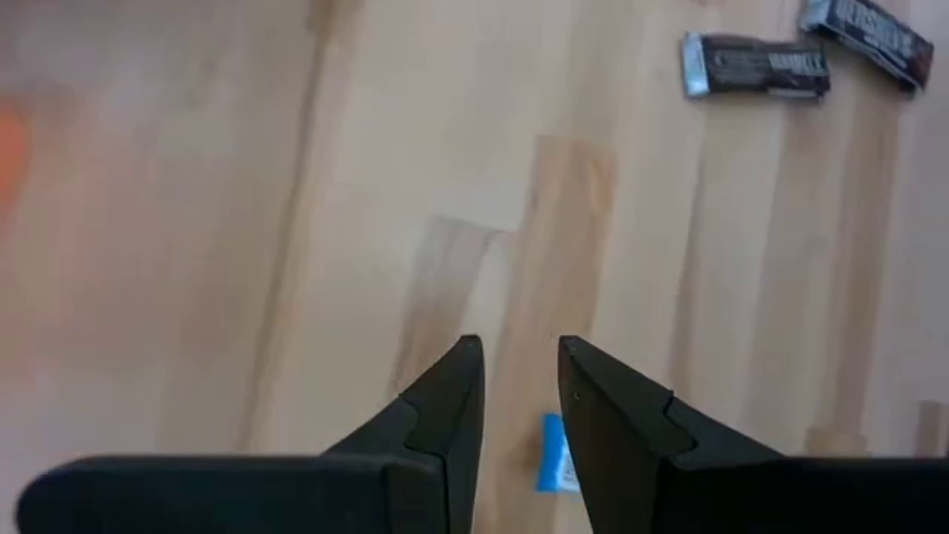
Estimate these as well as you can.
How far do the arm's fingertips sit from the blue-and-white candy? Report lengths in cm. Return JSON.
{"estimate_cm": 12.3}
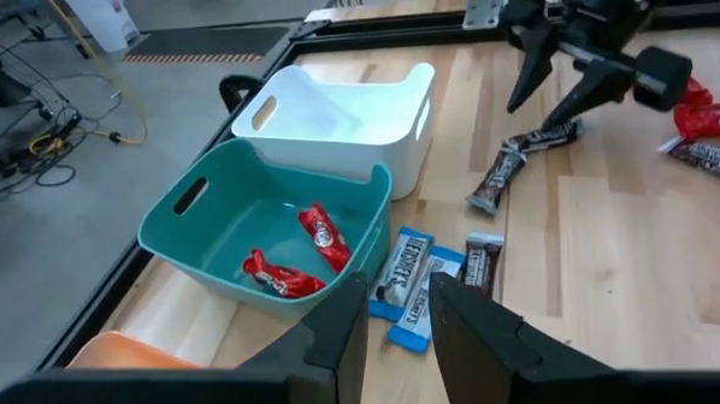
How far do the arm's fingertips sit from the teal basket at pixel column 172, row 229? Report lengths in cm. Return JSON.
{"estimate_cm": 31.6}
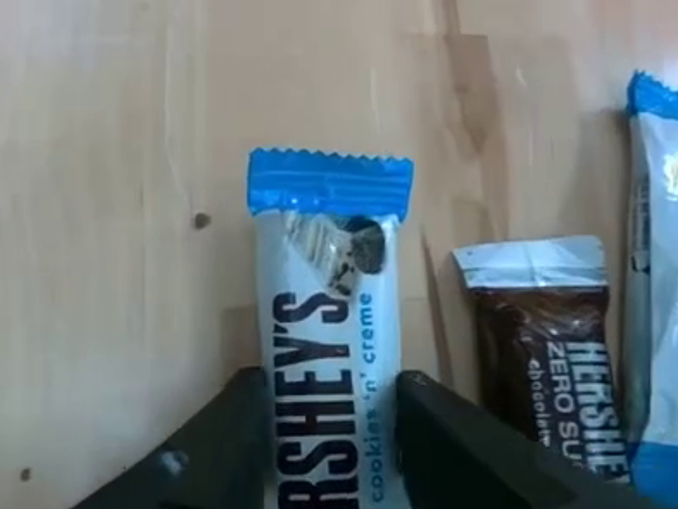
How far do the arm's fingertips sit from the blue-and-white bar at pixel column 326, row 380? Report lengths in cm. Return JSON.
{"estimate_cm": 3.1}
